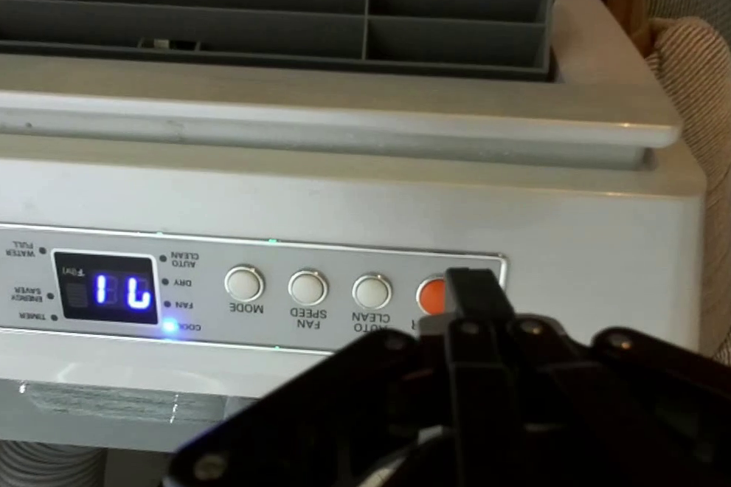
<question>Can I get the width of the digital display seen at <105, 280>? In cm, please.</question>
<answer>About 3.9 centimetres across.</answer>
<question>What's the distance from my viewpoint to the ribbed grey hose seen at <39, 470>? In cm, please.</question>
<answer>Its depth is about 63.5 centimetres.</answer>
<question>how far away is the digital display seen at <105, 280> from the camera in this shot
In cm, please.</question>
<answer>Its depth is about 21.9 centimetres.</answer>
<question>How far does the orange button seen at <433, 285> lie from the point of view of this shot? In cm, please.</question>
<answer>It's roughly 21.3 centimetres from the lens.</answer>
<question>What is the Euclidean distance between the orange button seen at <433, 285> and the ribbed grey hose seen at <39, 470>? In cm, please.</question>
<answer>Best guess: 64.5 centimetres.</answer>
